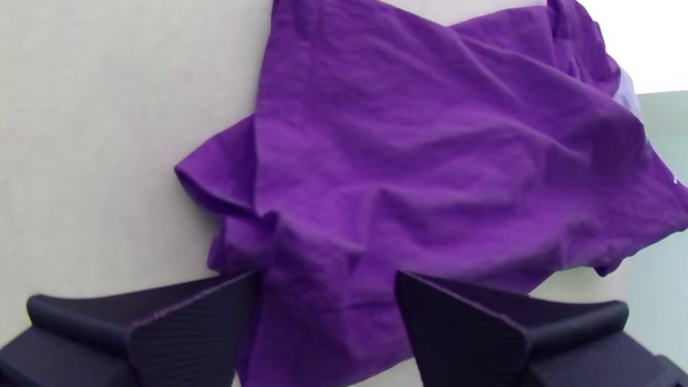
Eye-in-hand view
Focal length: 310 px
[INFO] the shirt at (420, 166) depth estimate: 0.167 m
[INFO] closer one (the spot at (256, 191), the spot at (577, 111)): The spot at (256, 191)
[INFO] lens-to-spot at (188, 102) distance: 0.126 m
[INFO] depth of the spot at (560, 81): 0.198 m
